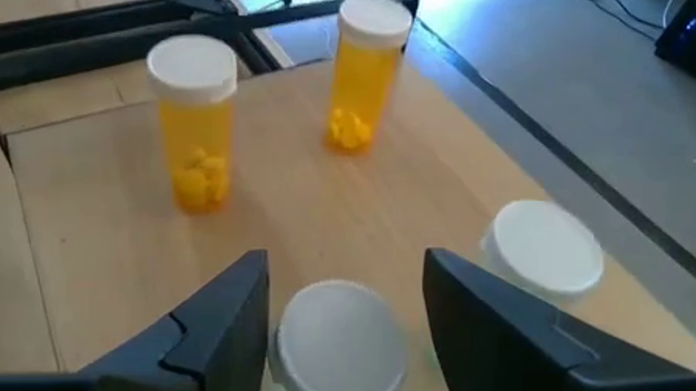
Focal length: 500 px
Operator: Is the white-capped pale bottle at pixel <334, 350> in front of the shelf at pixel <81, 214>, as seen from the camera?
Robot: Yes
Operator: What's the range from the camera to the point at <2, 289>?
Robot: Approx. 29.9 cm
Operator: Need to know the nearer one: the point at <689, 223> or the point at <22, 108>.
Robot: The point at <22, 108>
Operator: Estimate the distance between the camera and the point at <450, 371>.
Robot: Approx. 9.5 cm
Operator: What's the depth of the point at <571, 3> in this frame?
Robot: Approx. 257.2 cm
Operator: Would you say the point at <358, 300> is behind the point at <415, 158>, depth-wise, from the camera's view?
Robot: No
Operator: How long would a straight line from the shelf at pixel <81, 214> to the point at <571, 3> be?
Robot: Approx. 285.6 cm
